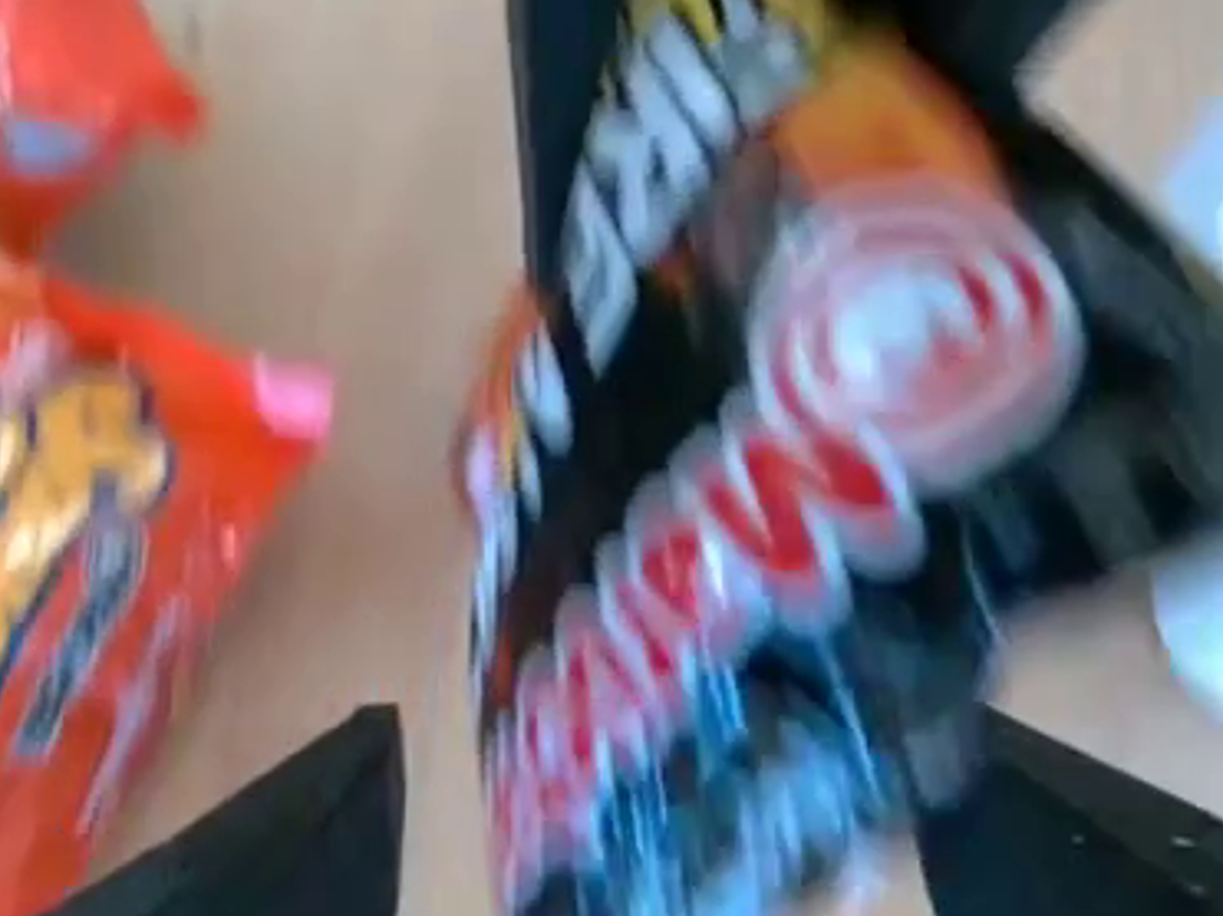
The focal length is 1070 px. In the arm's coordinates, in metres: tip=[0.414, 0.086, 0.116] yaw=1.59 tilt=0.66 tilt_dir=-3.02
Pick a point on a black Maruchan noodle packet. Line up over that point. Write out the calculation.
Black Maruchan noodle packet: at (878, 390)
Spot straight below the gripper: (630, 833)
Gap right in the image ≈ 0.017 m
Gap up in the image ≈ 0.023 m
Image right, in the arm's axes = (cos(yaw), sin(yaw)) = (cos(1.59), sin(1.59)) = (-0.019, 1.000)
Image up, in the arm's axes = (-sin(yaw), cos(yaw)) = (-1.000, -0.019)
Move = gap right × image right + gap up × image up = 0.017 × (-0.019, 1.000) + 0.023 × (-1.000, -0.019) = (-0.023, 0.017) m
Goal = tip + move = (0.414, 0.086) + (-0.023, 0.017) = (0.391, 0.103) m
Length of the move = √((-0.023)² + 0.017²) = 0.029 m
Lined up to begin with (within 0.02 m)? 0.029 ≥ 0.02, so no
